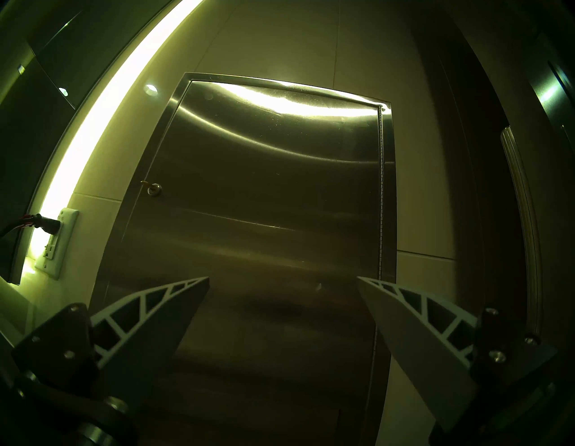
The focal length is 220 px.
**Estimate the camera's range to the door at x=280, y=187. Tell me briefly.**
The door at x=280, y=187 is at a depth of 34.3 cm.

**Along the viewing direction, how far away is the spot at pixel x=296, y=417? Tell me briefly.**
The depth of the spot at pixel x=296, y=417 is 24.4 cm.

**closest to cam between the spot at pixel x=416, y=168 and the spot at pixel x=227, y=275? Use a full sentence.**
Between the spot at pixel x=416, y=168 and the spot at pixel x=227, y=275, the one that comes first in depth is the spot at pixel x=227, y=275.

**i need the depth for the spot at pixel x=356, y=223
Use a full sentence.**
From where the picture was taken, the spot at pixel x=356, y=223 is about 33.0 cm away.

